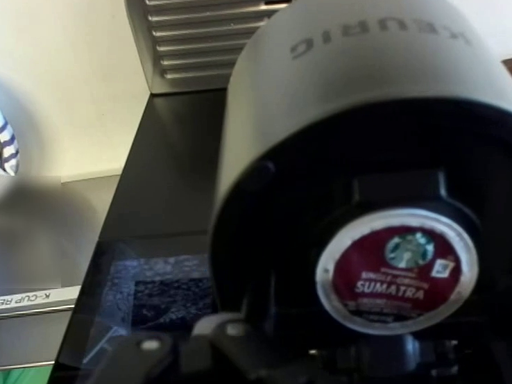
(1) Estimate the white-rimmed coffee pod's real width, not how big it looks in the image. (in cm) Format: JSON
Solution: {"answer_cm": 5.1}
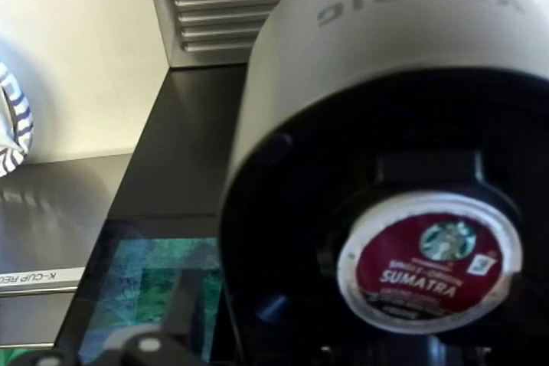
(2) Estimate the pod's real width, not how big it looks in the image. (in cm) Format: JSON
Solution: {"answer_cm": 5.0}
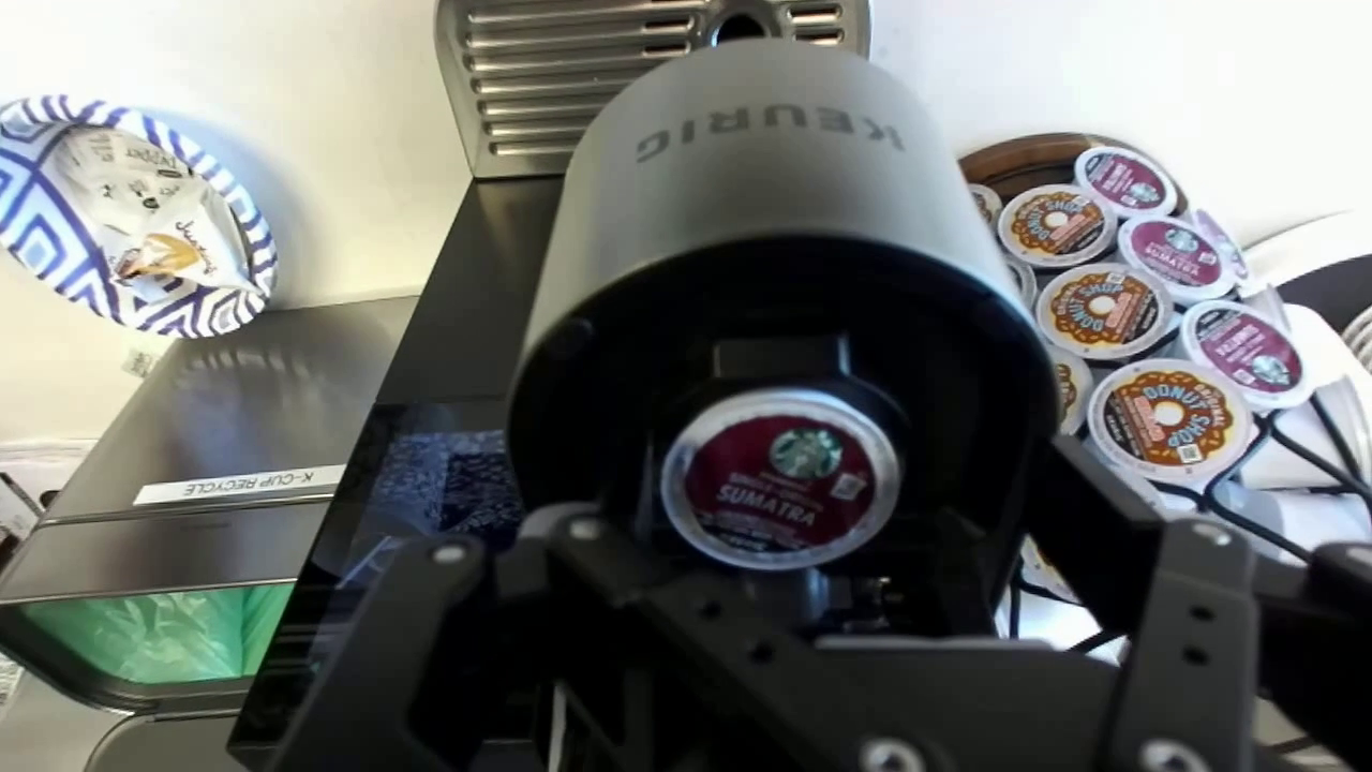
(3) Estimate the round pod's real width, not how big it looks in the image. (in cm) Format: JSON
Solution: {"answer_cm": 5.0}
